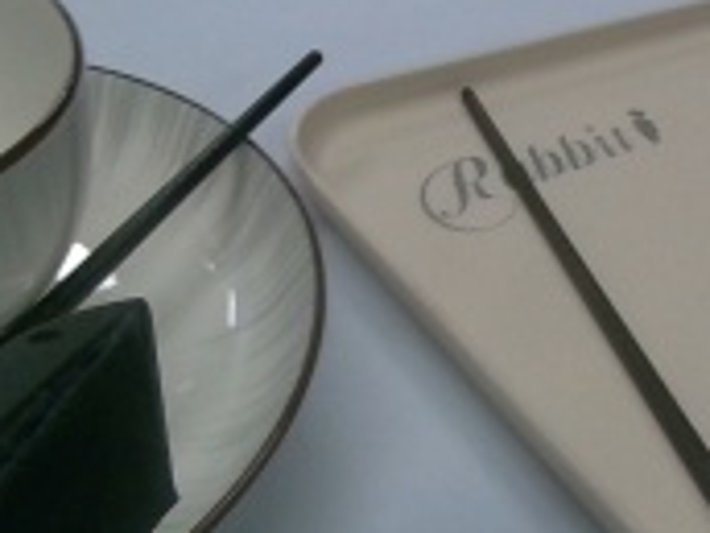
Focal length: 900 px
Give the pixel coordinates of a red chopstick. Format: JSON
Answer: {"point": null}
